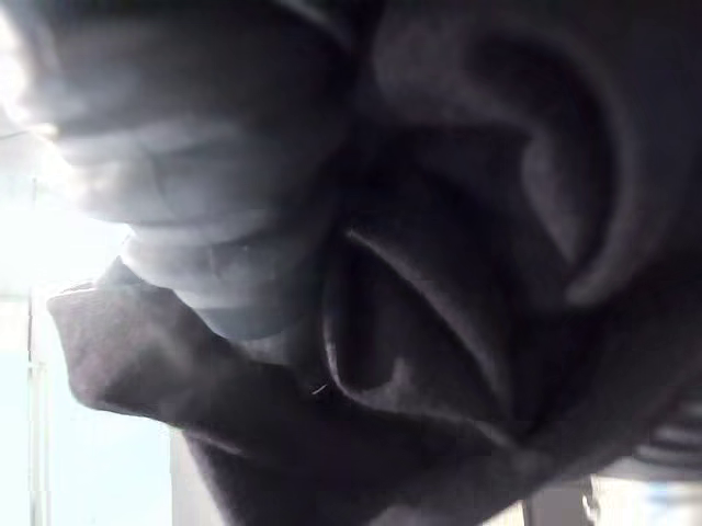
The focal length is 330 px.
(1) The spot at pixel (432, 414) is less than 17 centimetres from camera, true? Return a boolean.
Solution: True
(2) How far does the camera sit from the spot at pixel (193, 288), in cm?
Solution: It's 8.2 centimetres away.
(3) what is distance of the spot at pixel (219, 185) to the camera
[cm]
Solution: The spot at pixel (219, 185) sits about 6.7 centimetres away.
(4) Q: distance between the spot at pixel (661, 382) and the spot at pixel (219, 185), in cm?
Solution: roughly 10.4 centimetres
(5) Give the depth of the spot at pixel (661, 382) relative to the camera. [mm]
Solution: Depth: 72 millimetres.
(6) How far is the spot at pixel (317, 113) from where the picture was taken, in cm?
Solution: I'd say 6.6 centimetres.
